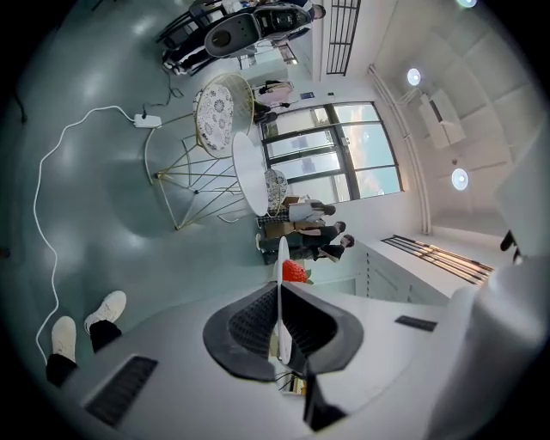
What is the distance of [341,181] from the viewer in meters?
3.739

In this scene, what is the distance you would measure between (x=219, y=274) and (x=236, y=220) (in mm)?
767

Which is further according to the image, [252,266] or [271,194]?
[252,266]

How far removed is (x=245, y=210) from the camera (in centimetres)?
206.4

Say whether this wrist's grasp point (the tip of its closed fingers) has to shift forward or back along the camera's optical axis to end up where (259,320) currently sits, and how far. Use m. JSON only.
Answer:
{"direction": "back", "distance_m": 0.030}

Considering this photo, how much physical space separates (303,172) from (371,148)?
8.248 feet

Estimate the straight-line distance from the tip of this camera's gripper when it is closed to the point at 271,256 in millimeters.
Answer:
2513

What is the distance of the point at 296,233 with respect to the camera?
219.9 centimetres

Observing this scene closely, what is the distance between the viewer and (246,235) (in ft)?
6.395

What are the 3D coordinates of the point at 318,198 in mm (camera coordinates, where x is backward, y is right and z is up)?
(-3889, 1271, 622)

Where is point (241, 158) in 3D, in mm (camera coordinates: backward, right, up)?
(-577, -169, 290)

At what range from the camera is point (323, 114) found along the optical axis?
11.952 feet

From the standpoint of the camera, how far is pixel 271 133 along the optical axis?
3996 millimetres

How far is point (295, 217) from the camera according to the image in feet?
7.783

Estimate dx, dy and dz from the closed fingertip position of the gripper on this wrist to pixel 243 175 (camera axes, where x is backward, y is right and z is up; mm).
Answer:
(-455, -161, 251)

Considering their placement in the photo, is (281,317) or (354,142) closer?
(281,317)

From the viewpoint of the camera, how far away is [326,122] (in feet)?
11.974

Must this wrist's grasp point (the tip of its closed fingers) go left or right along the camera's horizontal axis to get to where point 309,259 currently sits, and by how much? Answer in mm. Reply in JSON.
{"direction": "right", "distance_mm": 611}

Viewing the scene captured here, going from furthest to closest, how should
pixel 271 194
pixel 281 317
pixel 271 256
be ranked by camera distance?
pixel 271 256 → pixel 271 194 → pixel 281 317

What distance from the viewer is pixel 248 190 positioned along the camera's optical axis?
1.969 feet

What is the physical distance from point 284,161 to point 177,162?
11.746 ft

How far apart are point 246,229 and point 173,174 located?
131.1cm

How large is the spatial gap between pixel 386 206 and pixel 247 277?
13.839 feet

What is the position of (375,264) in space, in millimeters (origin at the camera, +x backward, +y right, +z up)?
(-2865, 2622, -1207)

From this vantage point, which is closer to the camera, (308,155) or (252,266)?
(252,266)

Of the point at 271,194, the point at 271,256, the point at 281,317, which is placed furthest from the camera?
the point at 271,256

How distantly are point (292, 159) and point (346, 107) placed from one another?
2.924 metres
